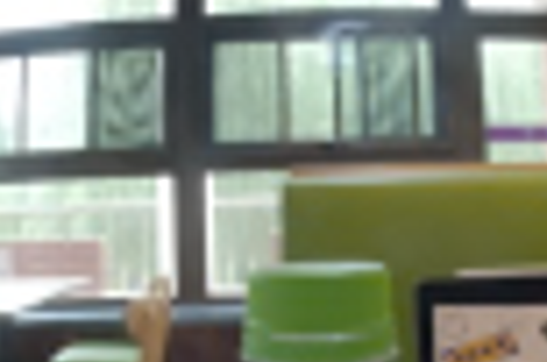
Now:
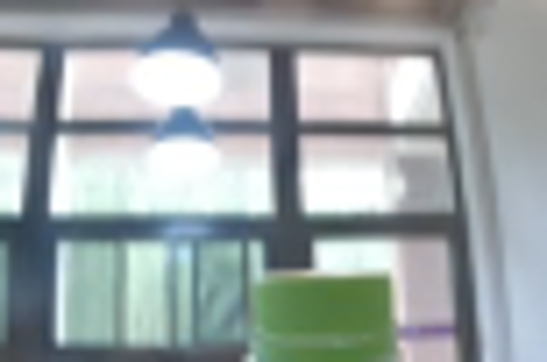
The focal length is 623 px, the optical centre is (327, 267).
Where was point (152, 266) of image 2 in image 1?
[316, 61]
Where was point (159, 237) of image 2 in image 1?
[322, 33]
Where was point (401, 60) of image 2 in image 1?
out of view
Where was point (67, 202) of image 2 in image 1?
[223, 3]
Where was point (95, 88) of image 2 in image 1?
out of view
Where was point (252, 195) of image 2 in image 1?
out of view
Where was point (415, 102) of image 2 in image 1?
out of view
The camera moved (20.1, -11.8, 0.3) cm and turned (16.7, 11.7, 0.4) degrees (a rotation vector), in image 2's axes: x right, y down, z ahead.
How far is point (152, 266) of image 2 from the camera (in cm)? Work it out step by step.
Match in image 1: (316, 61)
Lens distortion: too large to triangulate
Depth by eye ~ 307.6 cm
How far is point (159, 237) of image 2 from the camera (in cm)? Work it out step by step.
Match in image 1: (322, 33)
Lens distortion: too large to triangulate
Depth by eye ~ 311.2 cm
